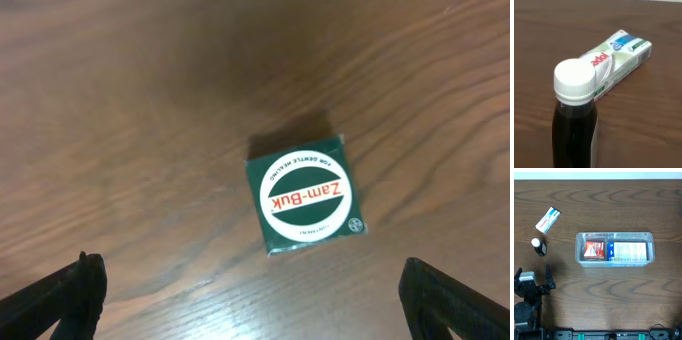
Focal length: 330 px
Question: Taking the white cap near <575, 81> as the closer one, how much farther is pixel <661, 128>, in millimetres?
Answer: roughly 118 mm

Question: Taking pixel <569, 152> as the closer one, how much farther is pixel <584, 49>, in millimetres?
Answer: roughly 206 mm

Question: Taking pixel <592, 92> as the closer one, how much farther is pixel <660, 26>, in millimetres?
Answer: roughly 282 mm

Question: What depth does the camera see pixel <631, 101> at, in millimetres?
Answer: roughly 375 mm

